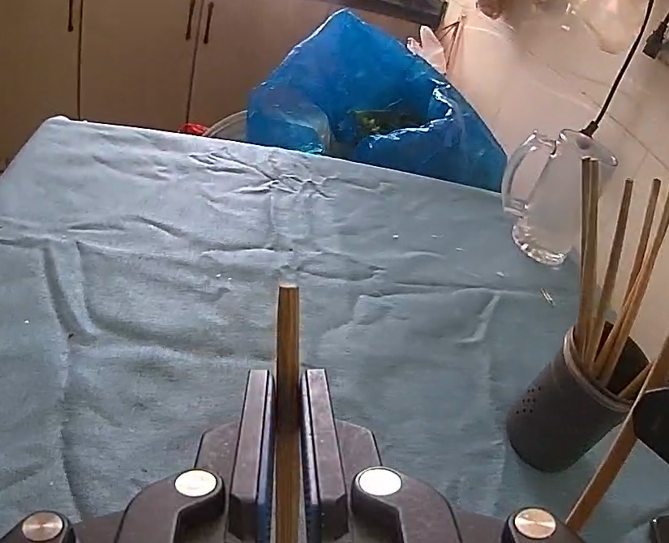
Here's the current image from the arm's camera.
Between pixel (399,58) and pixel (476,330), which is nearer the lens?
pixel (476,330)

How far away from the viewer does pixel (644,207) sit?
25 inches

How far away from the viewer does pixel (174,40) sit?
51 inches

Find the depth of pixel (136,367).
13 inches

does pixel (26,24) exceed 20 inches in distance from the camera
Return a boolean.
true

how far pixel (26,24) from pixel (143,284)
52 inches

what is distance of pixel (143,284) to the camera
15 inches

Determine the distance from pixel (136,367) to pixel (174,40).
50 inches

